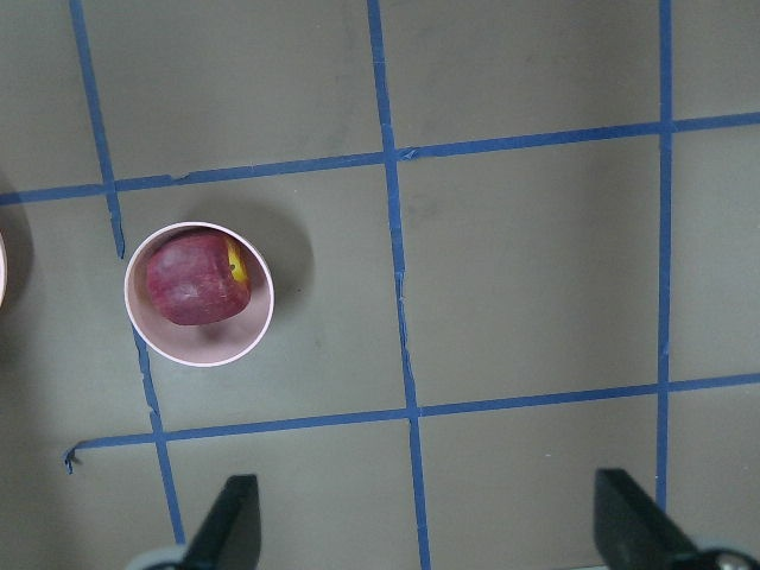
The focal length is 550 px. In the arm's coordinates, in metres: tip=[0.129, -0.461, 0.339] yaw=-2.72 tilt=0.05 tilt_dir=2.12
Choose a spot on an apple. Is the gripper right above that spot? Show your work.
Apple: pixel (198, 284)
Going straight down, the gripper lands at: (396, 294)
Offset right in the image ≈ -0.156 m
Offset up in the image ≈ 0.022 m
Image right, in the arm's axes = (cos(yaw), sin(yaw)) = (cos(-2.72), sin(-2.72)) = (-0.912, -0.409)
Image up, in the arm's axes = (-sin(yaw), cos(yaw)) = (0.409, -0.912)
Move = offset right × image right + offset up × image up = -0.156 × (-0.912, -0.409) + 0.022 × (0.409, -0.912) = (0.151, 0.044) m
Goal = tip + move = (0.129, -0.461) + (0.151, 0.044) = (0.280, -0.417) m
Distance to move = √(0.151² + 0.044²) = 0.157 m
Lined up (within 0.02 m)? 0.157 ≥ 0.02, so no
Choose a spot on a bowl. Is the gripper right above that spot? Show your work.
Bowl: pixel (220, 343)
Going straight down, the gripper lands at: (396, 294)
Offset right in the image ≈ -0.154 m
Offset up in the image ≈ -0.036 m
Image right, in the arm's axes = (cos(yaw), sin(yaw)) = (cos(-2.72), sin(-2.72)) = (-0.912, -0.409)
Image up, in the arm's axes = (-sin(yaw), cos(yaw)) = (0.409, -0.912)
Move = offset right × image right + offset up × image up = -0.154 × (-0.912, -0.409) + (-0.036) × (0.409, -0.912) = (0.126, 0.096) m
Goal = tip + move = (0.129, -0.461) + (0.126, 0.096) = (0.255, -0.365) m
Distance to move = √(0.126² + 0.096²) = 0.158 m
Lined up (within 0.02 m)? 0.158 ≥ 0.02, so no
